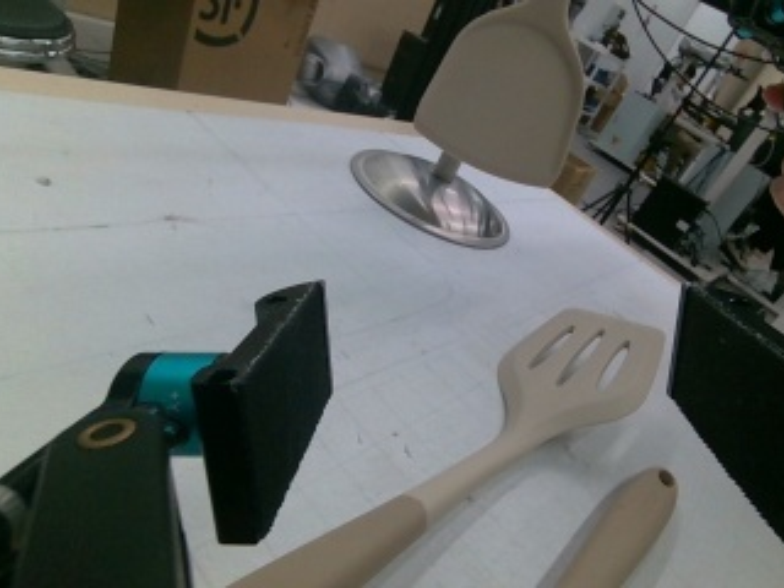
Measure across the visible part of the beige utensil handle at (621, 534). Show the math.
Actual size ≈ 2.1 cm
Edge pixels: (601, 521), (646, 550)
Apparent size = √((646 − 601)² + (550 − 521)²) = 54 px
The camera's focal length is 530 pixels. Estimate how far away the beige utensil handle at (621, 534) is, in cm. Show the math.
Depth = focal length × actual size ÷ apparent size = 530 × 2.1 ÷ 54 = 20.6 cm
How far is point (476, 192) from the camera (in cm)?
48.3
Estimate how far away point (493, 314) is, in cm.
34.3
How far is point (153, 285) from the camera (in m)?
0.227
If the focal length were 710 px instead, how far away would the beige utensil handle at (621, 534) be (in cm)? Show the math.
Depth = focal length × actual size ÷ apparent size = 710 × 2.1 ÷ 54 = 27.6 cm
